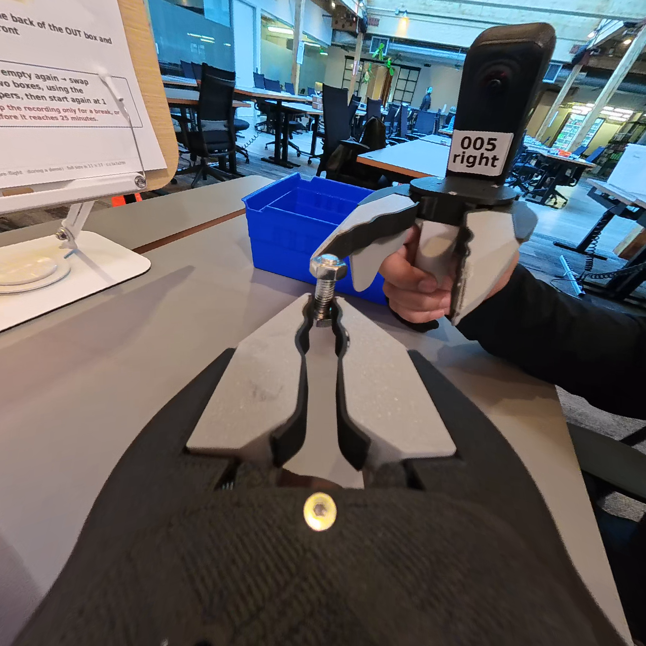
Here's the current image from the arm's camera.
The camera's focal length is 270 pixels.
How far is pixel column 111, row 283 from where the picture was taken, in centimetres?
33.7 centimetres
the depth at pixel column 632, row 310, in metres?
2.287 metres
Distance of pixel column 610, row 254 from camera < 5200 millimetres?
Yes
